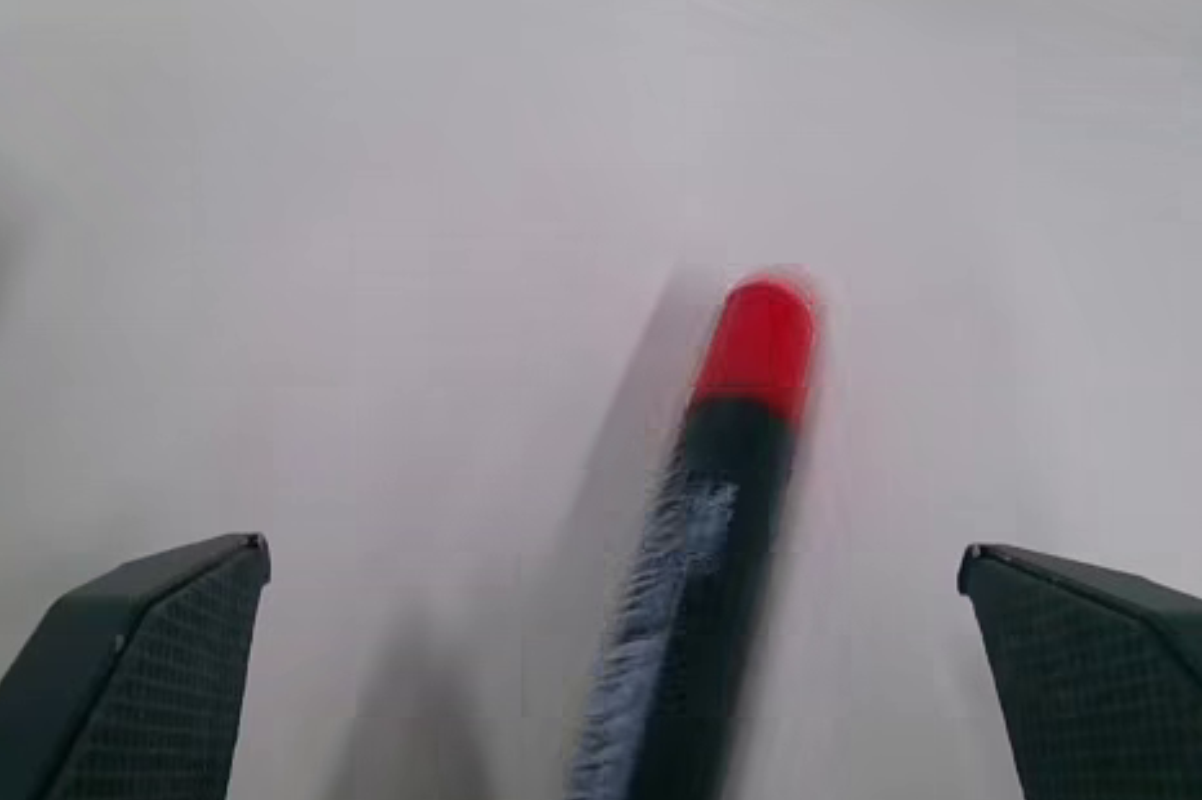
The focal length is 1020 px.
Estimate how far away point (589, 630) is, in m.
0.129
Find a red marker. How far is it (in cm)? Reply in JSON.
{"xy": [656, 669], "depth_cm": 11.3}
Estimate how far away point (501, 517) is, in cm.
13.7
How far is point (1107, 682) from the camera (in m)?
0.077
